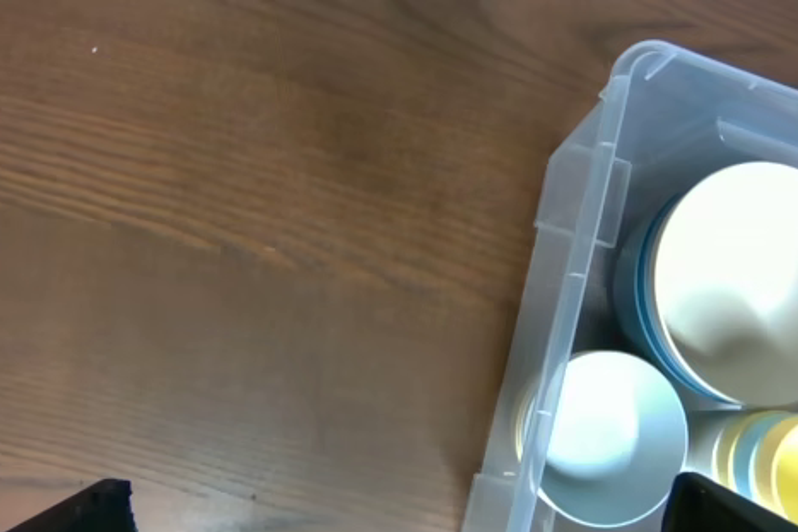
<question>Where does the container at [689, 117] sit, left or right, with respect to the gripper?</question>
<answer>right</answer>
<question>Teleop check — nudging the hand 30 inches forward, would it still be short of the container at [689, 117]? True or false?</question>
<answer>false</answer>
